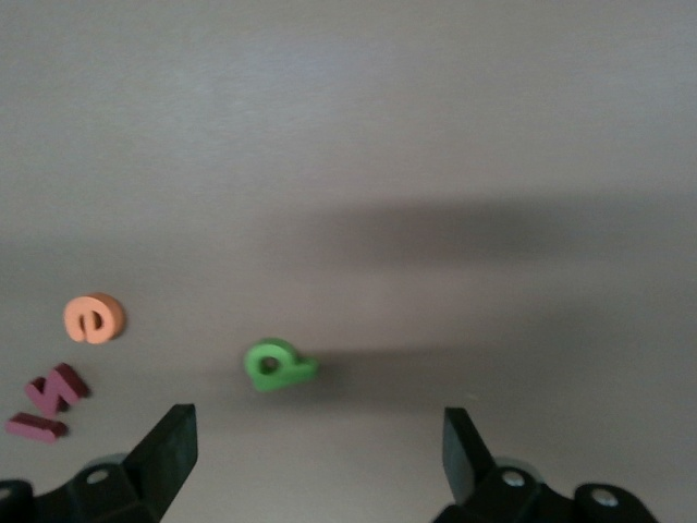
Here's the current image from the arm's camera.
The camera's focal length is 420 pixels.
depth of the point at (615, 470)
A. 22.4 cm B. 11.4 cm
A.
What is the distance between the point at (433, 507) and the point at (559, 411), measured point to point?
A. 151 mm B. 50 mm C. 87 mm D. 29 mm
C.
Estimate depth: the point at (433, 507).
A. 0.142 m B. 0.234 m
B.
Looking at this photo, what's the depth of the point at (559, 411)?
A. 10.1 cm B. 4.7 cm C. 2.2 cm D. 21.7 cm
D.
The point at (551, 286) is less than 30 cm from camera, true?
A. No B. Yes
B.
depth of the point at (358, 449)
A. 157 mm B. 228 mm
B.
